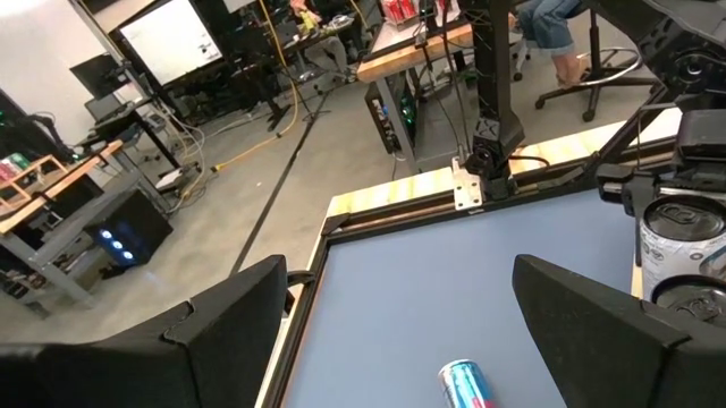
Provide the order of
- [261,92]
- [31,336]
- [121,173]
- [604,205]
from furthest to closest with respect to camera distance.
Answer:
[261,92], [121,173], [31,336], [604,205]

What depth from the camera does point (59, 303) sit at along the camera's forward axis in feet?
8.989

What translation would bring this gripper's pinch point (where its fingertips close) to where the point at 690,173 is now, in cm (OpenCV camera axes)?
(27.5, -4.9, 21.0)

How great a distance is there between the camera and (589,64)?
2112 mm

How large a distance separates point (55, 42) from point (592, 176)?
4.653 meters

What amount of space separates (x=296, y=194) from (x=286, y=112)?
1902 millimetres

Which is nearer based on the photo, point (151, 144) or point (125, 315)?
point (125, 315)

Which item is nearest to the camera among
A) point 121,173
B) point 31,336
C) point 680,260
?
point 680,260

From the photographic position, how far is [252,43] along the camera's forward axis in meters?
3.442

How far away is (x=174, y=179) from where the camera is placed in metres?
3.488

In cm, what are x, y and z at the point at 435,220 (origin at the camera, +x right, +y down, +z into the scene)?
(12.8, 2.4, 69.4)

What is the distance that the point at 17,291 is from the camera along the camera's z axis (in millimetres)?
2453

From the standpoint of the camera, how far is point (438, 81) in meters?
2.709

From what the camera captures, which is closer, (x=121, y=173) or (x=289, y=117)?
(x=121, y=173)

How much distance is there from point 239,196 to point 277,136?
3.375ft

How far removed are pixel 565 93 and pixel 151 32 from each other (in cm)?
387.2

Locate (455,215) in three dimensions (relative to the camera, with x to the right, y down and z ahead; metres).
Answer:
(0.164, 0.015, 0.680)

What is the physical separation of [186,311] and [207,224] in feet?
9.957

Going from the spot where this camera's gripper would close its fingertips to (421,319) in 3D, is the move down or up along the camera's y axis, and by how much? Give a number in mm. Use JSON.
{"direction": "down", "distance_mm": 148}

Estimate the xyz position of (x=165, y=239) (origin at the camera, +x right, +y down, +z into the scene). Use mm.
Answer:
(-1609, 253, 2906)

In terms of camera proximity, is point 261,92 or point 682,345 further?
point 261,92

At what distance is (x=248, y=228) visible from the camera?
2.538m

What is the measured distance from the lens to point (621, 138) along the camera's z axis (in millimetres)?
581

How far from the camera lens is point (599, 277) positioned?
489 mm

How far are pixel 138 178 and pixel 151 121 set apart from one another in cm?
111.2

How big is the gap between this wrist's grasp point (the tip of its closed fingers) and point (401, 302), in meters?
0.502

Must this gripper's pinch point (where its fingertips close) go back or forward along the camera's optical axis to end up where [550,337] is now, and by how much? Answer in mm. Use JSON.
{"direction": "back", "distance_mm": 21}
